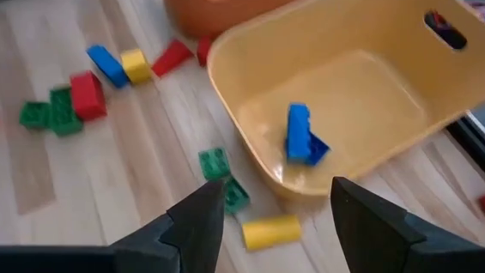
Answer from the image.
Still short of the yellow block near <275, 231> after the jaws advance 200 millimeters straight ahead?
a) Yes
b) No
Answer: b) No
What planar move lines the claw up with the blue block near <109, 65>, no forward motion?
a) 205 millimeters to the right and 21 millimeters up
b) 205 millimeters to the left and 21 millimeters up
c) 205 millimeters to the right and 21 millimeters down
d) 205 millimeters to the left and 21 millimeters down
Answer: b) 205 millimeters to the left and 21 millimeters up
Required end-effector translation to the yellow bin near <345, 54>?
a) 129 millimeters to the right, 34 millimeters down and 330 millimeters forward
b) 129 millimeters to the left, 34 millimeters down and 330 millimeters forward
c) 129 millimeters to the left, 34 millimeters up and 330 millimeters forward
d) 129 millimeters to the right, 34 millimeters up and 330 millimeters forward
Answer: d) 129 millimeters to the right, 34 millimeters up and 330 millimeters forward
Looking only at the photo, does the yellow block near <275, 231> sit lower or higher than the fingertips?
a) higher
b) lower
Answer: b) lower
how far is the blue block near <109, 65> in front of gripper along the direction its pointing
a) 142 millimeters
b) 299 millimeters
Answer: b) 299 millimeters
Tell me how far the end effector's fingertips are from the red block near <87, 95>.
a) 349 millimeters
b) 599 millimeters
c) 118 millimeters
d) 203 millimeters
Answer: a) 349 millimeters
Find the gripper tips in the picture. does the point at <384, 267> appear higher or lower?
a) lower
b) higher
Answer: a) lower
